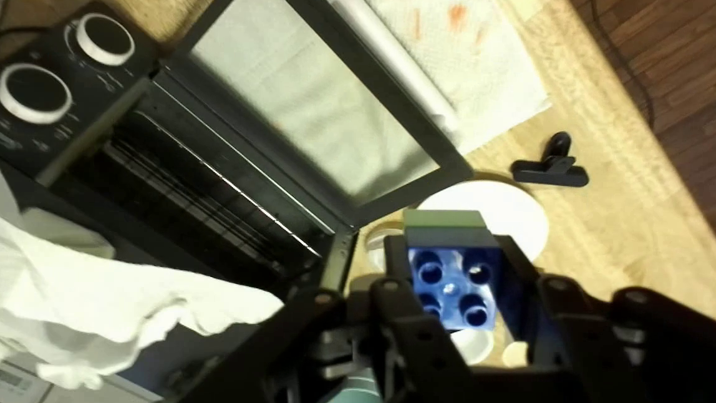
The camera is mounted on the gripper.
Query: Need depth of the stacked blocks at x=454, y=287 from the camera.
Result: Around 15.7 cm.
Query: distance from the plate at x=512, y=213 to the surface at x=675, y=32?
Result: Approximately 112.6 cm.
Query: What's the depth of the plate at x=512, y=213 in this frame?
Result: 54.8 cm from the camera.
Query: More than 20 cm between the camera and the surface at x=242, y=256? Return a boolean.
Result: true
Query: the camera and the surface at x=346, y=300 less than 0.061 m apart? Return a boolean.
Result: false
